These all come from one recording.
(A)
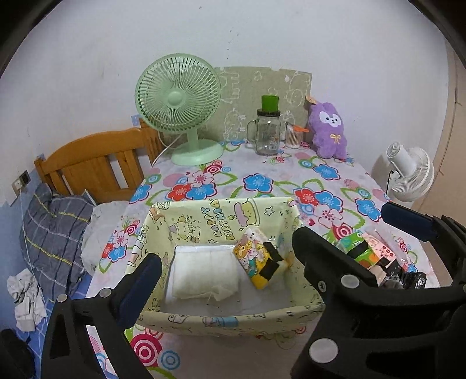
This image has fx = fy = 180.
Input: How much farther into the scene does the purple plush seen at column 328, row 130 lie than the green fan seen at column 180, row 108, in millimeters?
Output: 141 millimeters
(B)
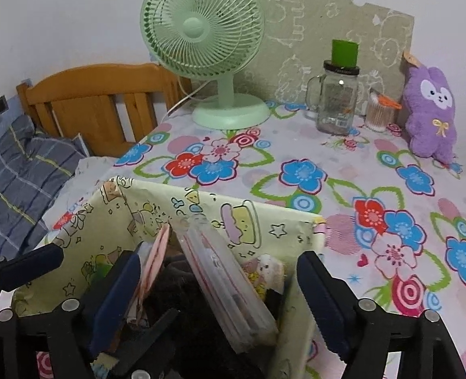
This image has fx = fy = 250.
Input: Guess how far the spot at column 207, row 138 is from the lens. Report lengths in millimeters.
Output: 462 millimeters
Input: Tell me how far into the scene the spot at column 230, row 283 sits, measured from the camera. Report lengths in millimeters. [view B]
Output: 149 millimeters
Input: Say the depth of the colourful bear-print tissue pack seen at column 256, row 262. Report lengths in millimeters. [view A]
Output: 225 millimeters
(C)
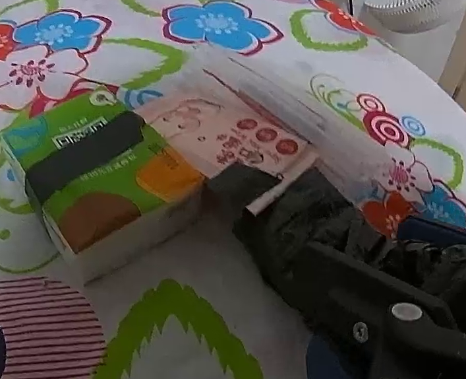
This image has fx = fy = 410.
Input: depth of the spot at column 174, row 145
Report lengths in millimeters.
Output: 161 millimeters
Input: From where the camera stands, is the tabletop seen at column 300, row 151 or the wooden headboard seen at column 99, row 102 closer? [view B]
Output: The tabletop
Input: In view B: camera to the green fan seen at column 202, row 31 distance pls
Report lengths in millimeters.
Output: 325 millimeters
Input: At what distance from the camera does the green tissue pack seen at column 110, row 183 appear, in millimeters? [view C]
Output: 137 millimeters
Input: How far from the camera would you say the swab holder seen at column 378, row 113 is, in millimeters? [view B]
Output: 454 millimeters
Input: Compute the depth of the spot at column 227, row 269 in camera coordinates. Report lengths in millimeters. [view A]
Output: 228 millimeters
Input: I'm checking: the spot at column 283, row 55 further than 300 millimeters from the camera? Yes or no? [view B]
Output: Yes
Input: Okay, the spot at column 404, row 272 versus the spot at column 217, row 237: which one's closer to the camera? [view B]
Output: The spot at column 217, row 237
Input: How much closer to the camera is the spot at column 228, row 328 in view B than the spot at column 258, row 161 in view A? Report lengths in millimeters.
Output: 383 millimeters
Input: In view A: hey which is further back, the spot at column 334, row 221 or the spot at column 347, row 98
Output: The spot at column 347, row 98
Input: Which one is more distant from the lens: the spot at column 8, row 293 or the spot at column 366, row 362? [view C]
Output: The spot at column 8, row 293
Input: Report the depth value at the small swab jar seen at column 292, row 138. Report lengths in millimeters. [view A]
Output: 577 millimeters
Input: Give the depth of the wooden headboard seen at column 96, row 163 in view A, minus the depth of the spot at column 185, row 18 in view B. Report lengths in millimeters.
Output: 321 millimeters
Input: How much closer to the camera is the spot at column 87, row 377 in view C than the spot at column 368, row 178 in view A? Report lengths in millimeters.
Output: 337 millimeters
